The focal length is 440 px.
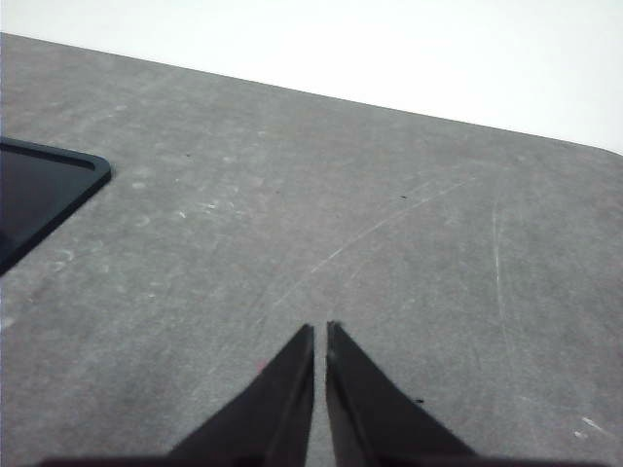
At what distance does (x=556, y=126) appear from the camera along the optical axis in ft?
2.24

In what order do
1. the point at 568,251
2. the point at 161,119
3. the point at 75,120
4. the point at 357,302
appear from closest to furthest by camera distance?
the point at 357,302, the point at 568,251, the point at 75,120, the point at 161,119

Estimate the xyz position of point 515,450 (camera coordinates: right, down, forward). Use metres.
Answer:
(0.104, 0.116, 0.235)

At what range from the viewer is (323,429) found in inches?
8.94

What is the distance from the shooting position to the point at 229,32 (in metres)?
0.66

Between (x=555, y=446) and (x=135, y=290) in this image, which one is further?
(x=135, y=290)

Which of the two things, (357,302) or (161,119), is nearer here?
(357,302)

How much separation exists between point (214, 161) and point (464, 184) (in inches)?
11.08

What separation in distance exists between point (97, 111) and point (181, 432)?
0.41m

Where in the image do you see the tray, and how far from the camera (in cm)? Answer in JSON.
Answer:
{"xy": [58, 181], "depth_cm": 36.5}

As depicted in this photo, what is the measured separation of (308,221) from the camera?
38.8cm

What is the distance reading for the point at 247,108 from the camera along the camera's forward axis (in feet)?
1.94

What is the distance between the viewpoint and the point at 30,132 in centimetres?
43.5

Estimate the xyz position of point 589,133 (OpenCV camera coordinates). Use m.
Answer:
(0.416, -0.152, 0.683)

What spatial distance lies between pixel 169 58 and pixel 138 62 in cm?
4.6

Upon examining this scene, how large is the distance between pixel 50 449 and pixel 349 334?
169 millimetres

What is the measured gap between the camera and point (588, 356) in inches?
12.00

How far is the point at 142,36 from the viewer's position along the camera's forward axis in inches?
26.37
